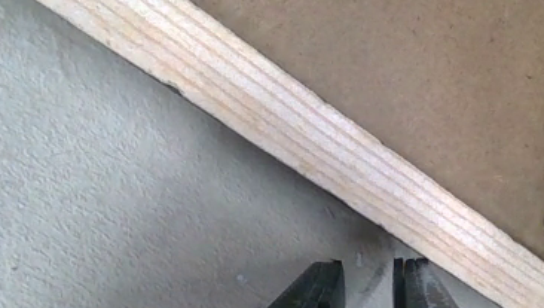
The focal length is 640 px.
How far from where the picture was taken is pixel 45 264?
0.13 metres

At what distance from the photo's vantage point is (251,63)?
0.12 m

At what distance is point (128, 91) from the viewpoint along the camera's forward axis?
0.13 m

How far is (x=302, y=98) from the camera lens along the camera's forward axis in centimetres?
12.5

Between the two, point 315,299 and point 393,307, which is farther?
point 393,307

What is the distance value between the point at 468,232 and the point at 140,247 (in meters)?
0.07

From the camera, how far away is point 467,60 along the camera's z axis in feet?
0.46

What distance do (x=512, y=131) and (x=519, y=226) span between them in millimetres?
24

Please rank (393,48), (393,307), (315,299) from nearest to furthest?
(315,299)
(393,48)
(393,307)

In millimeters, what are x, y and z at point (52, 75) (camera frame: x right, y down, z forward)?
(-39, -14, 128)

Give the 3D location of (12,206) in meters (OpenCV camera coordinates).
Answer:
(-0.047, 0.010, 0.130)

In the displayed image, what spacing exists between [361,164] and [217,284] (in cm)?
4.2

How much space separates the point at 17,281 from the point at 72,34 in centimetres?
4.8

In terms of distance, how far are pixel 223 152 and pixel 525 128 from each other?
7.1 centimetres

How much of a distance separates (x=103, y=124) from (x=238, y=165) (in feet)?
0.09

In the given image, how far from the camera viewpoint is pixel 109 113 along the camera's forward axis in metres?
0.13

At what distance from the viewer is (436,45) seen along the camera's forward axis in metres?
0.14

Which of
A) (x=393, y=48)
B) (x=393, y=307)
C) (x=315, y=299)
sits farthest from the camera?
(x=393, y=307)

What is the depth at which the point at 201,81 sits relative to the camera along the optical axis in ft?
0.39

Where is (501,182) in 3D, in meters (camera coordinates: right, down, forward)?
(0.055, 0.007, 0.147)

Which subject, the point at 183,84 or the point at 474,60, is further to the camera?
the point at 474,60

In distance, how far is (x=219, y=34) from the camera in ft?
0.39

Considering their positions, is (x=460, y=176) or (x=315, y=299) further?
(x=460, y=176)
